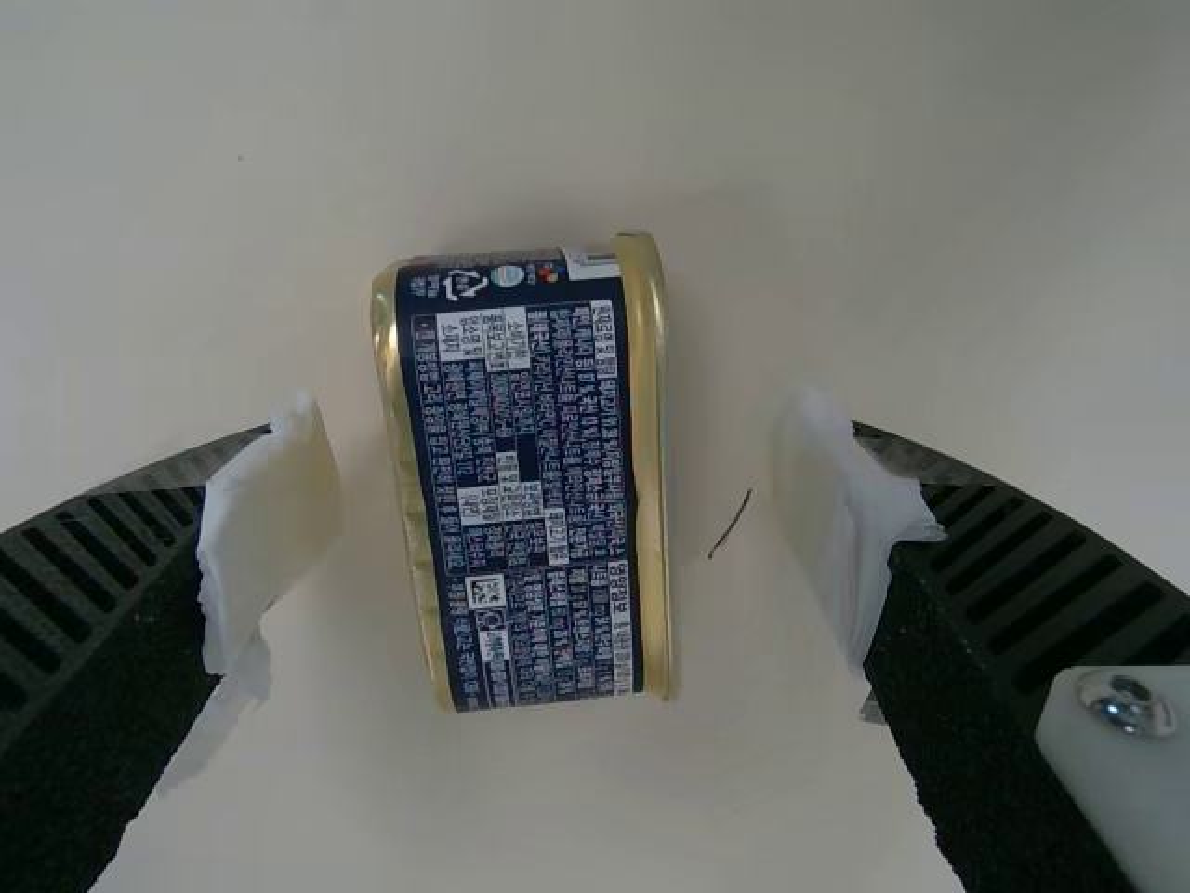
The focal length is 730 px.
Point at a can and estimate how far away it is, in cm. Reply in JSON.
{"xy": [523, 358], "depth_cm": 12.3}
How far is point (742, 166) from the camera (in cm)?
17.2
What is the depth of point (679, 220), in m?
0.173
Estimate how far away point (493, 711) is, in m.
0.207
